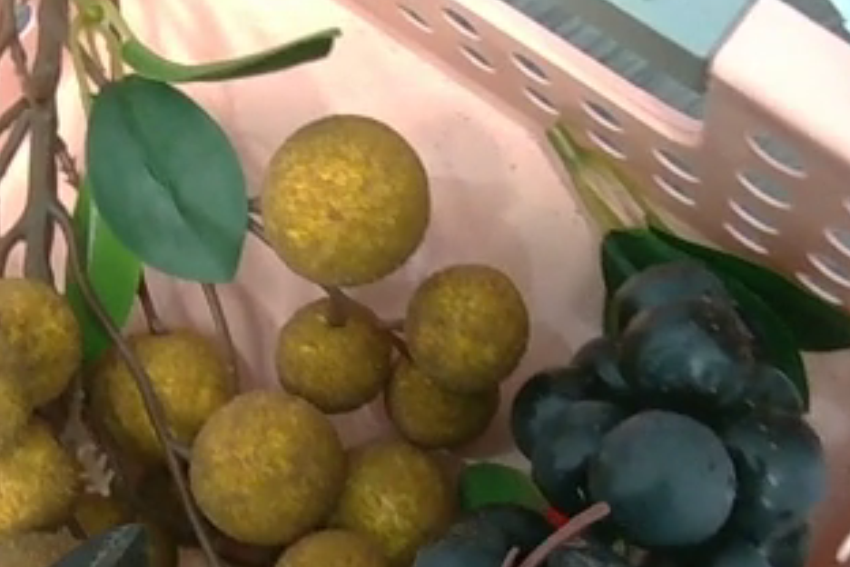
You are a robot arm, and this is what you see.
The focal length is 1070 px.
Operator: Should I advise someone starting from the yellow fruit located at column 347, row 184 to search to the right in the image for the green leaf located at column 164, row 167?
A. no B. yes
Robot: A
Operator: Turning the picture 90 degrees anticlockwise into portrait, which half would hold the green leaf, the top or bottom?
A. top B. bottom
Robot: B
